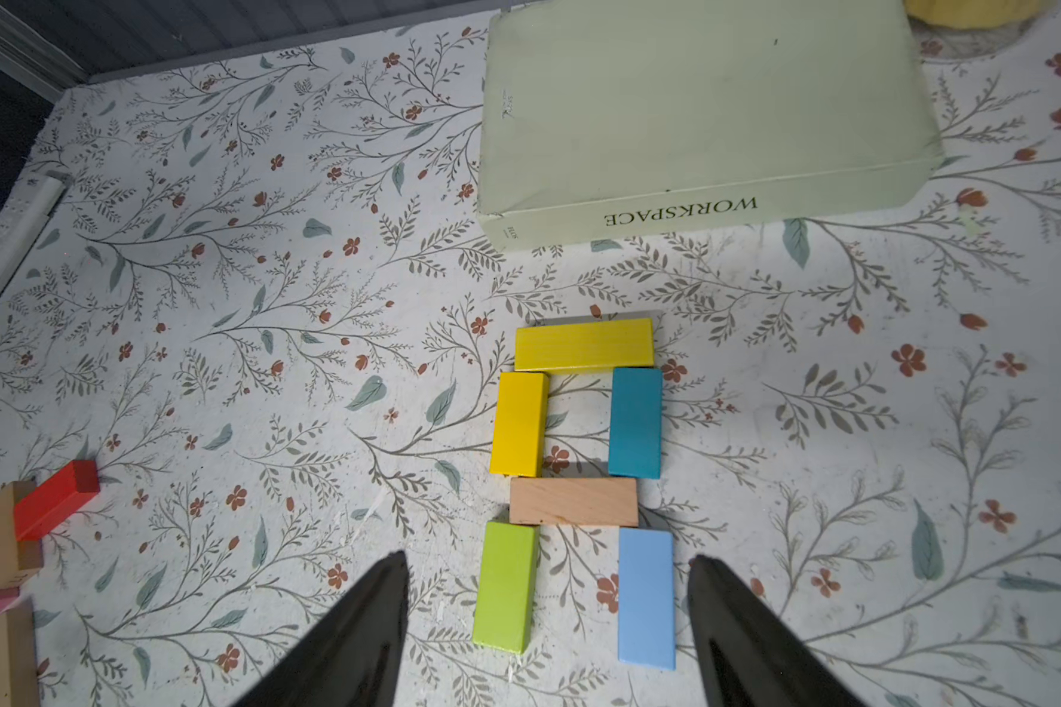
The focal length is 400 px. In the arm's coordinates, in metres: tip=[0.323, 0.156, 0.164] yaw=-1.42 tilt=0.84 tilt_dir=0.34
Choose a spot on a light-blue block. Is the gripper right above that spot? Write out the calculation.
Light-blue block: at (646, 599)
Where the gripper would land: (610, 538)
Gap right in the picture ≈ 0.019 m
Gap up in the picture ≈ -0.026 m
Picture right, in the arm's axes = (cos(yaw), sin(yaw)) = (cos(-1.42), sin(-1.42)) = (0.150, -0.989)
Picture up, in the arm's axes = (-sin(yaw), cos(yaw)) = (0.989, 0.150)
Move = gap right × picture right + gap up × picture up = 0.019 × (0.150, -0.989) + (-0.026) × (0.989, 0.150) = (-0.023, -0.023) m
Target = tip + move = (0.323, 0.156) + (-0.023, -0.023) = (0.300, 0.133) m
Length of the move = √((-0.023)² + (-0.023)²) = 0.033 m
Lined up (within 0.02 m)? 0.033 ≥ 0.02, so no
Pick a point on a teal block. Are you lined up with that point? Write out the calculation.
Teal block: at (635, 421)
Where the gripper would land: (610, 538)
Gap right in the picture ≈ 0.019 m
Gap up in the picture ≈ 0.062 m
Picture right, in the arm's axes = (cos(yaw), sin(yaw)) = (cos(-1.42), sin(-1.42)) = (0.150, -0.989)
Picture up, in the arm's axes = (-sin(yaw), cos(yaw)) = (0.989, 0.150)
Move = gap right × picture right + gap up × picture up = 0.019 × (0.150, -0.989) + 0.062 × (0.989, 0.150) = (0.064, -0.009) m
Target = tip + move = (0.323, 0.156) + (0.064, -0.009) = (0.387, 0.147) m
Length of the move = √(0.064² + (-0.009)²) = 0.065 m
Lined up (within 0.02 m)? 0.065 ≥ 0.02, so no
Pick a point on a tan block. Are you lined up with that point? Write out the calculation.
Tan block: at (573, 501)
Where the gripper would land: (610, 538)
Gap right in the picture ≈ -0.019 m
Gap up in the picture ≈ 0.019 m
Picture right, in the arm's axes = (cos(yaw), sin(yaw)) = (cos(-1.42), sin(-1.42)) = (0.150, -0.989)
Picture up, in the arm's axes = (-sin(yaw), cos(yaw)) = (0.989, 0.150)
Move = gap right × picture right + gap up × picture up = -0.019 × (0.150, -0.989) + 0.019 × (0.989, 0.150) = (0.016, 0.022) m
Target = tip + move = (0.323, 0.156) + (0.016, 0.022) = (0.339, 0.178) m
Length of the move = √(0.016² + 0.022²) = 0.027 m
Lined up (within 0.02 m)? 0.027 ≥ 0.02, so no
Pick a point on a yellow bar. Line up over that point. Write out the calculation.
Yellow bar: at (584, 344)
Where the gripper would land: (610, 538)
Gap right in the picture ≈ -0.011 m
Gap up in the picture ≈ 0.110 m
Picture right, in the arm's axes = (cos(yaw), sin(yaw)) = (cos(-1.42), sin(-1.42)) = (0.150, -0.989)
Picture up, in the arm's axes = (-sin(yaw), cos(yaw)) = (0.989, 0.150)
Move = gap right × picture right + gap up × picture up = -0.011 × (0.150, -0.989) + 0.110 × (0.989, 0.150) = (0.107, 0.027) m
Target = tip + move = (0.323, 0.156) + (0.107, 0.027) = (0.430, 0.183) m
Length of the move = √(0.107² + 0.027²) = 0.110 m
Lined up before moving (within 0.02 m)? 0.110 ≥ 0.02, so no
